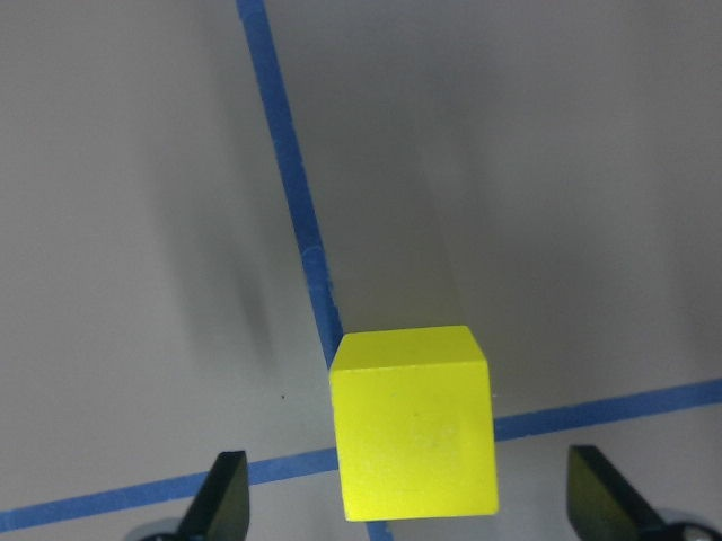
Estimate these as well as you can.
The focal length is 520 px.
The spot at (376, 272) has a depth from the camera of 0.208 meters.
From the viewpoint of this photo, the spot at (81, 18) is 0.202 meters away.
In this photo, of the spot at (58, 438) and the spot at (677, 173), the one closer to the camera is the spot at (677, 173).
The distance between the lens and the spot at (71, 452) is 0.226 meters.
